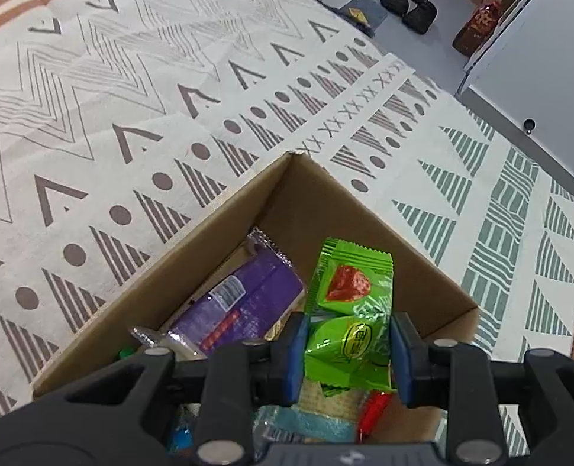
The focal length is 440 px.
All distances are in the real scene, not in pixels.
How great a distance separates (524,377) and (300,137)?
35.0cm

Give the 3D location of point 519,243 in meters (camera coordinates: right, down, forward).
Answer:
(0.252, 0.013, 0.435)

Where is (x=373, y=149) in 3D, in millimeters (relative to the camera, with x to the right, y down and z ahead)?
(86, -85, 434)

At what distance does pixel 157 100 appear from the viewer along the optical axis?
0.36 metres

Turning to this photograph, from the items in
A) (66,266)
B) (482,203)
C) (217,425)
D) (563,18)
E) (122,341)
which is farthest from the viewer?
(563,18)

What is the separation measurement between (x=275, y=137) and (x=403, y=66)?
9.94 inches

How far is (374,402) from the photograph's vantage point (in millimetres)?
244

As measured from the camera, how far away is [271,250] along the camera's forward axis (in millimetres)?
285

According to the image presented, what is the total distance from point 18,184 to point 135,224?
95 mm

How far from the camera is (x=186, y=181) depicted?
1.082 ft

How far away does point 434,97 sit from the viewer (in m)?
0.53

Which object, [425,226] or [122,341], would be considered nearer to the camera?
[122,341]

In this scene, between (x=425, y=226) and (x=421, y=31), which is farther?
(x=421, y=31)

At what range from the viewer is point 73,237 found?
0.890 feet

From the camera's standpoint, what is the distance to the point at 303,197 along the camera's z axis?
265mm

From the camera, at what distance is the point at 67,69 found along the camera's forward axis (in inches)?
13.64

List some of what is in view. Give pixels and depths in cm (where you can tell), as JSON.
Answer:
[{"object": "bedspread", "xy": [59, 108], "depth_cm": 32.0}, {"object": "floor", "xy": [445, 9]}, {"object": "open cardboard box", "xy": [189, 280]}, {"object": "purple packet", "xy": [242, 303], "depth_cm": 24.0}, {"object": "green snack packet", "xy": [352, 315], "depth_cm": 14.0}]

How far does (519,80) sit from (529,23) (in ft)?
0.69
